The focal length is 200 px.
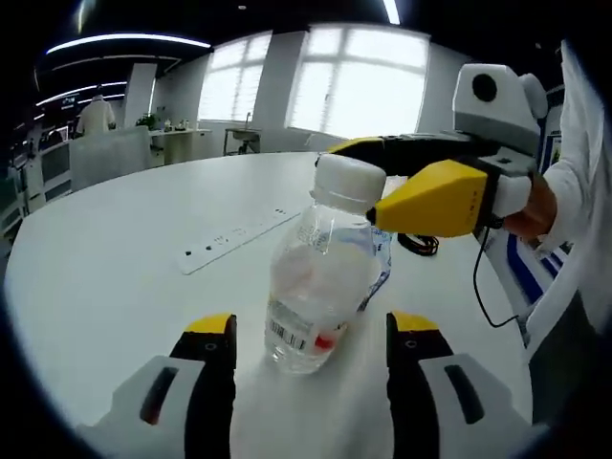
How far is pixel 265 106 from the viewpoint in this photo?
2.661 metres

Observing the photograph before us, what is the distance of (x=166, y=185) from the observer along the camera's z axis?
0.458 metres

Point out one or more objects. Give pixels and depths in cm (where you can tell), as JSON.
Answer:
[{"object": "white power strip", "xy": [239, 234], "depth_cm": 33.3}, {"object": "clear plastic bottle", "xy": [320, 287]}, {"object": "black cable", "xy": [421, 244]}, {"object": "white table", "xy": [115, 277]}]

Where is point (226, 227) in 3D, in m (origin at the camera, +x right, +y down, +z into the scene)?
(-0.155, -0.001, 0.344)

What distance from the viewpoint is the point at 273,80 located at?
2.442 metres

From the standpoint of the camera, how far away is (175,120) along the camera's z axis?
3.797 metres

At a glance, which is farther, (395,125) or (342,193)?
(395,125)

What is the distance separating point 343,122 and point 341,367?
2.603 metres

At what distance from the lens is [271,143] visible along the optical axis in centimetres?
155.2

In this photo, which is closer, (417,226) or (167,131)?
(417,226)

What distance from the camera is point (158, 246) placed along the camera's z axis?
9.80 inches

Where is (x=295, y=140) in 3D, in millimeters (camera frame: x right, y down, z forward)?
(-145, -803, 1734)

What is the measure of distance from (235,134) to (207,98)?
174.8 cm

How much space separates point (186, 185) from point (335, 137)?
7.368ft

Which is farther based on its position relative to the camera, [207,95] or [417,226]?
[207,95]

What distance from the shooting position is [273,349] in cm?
12.8

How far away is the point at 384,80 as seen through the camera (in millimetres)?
1845

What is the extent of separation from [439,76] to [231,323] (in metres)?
2.739
